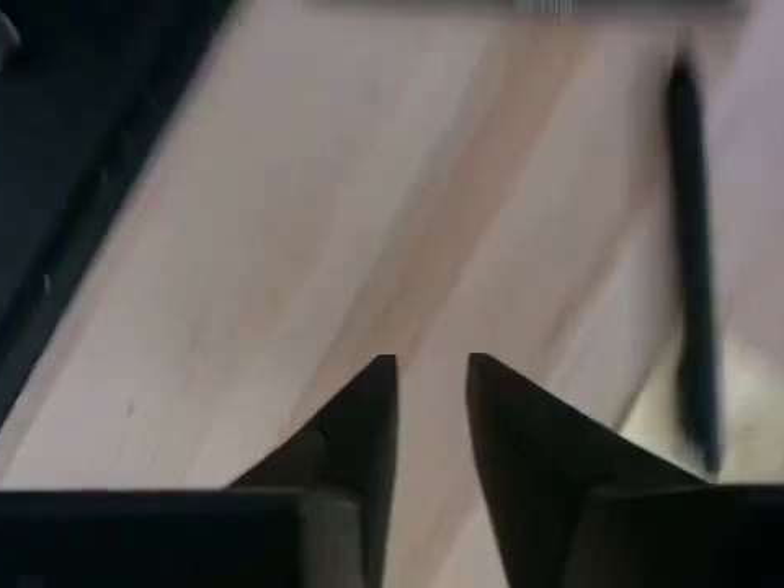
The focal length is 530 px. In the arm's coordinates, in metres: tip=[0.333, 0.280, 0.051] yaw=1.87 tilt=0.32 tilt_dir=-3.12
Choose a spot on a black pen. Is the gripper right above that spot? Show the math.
Black pen: pixel (698, 361)
Spot straight below the gripper: (413, 345)
Error right in the image ≈ 0.097 m
Error up in the image ≈ -0.008 m
Image right, in the arm's axes = (cos(yaw), sin(yaw)) = (cos(1.87), sin(1.87)) = (-0.295, 0.956)
Image up, in the arm's axes = (-sin(yaw), cos(yaw)) = (-0.956, -0.295)
Move = error right × image right + error up × image up = 0.097 × (-0.295, 0.956) + (-0.008) × (-0.956, -0.295) = (-0.021, 0.095) m
New position = tip + move = (0.333, 0.280) + (-0.021, 0.095) = (0.312, 0.375) m
Distance to move = √((-0.021)² + 0.095²) = 0.097 m
Lined up (within 0.02 m)? 0.097 ≥ 0.02, so no
